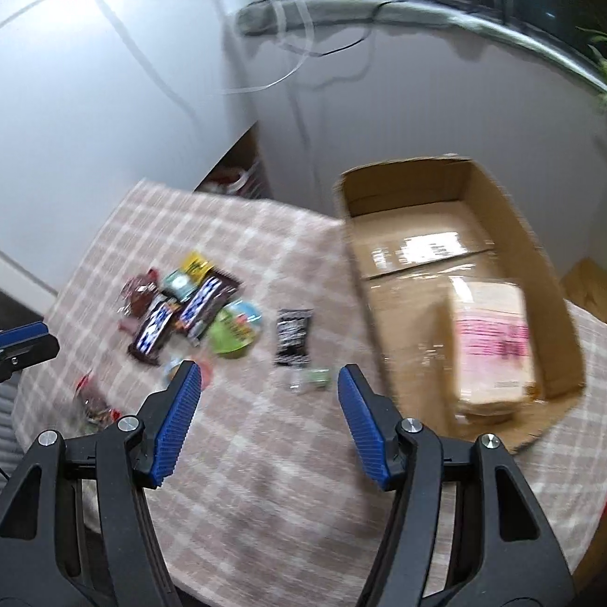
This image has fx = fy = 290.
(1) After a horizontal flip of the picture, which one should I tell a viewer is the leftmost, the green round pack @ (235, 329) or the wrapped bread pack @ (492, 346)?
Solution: The wrapped bread pack
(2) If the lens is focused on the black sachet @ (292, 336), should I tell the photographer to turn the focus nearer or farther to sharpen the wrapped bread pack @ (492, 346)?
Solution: Nearer
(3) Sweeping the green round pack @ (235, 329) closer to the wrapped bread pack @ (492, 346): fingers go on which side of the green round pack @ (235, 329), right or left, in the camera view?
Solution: Left
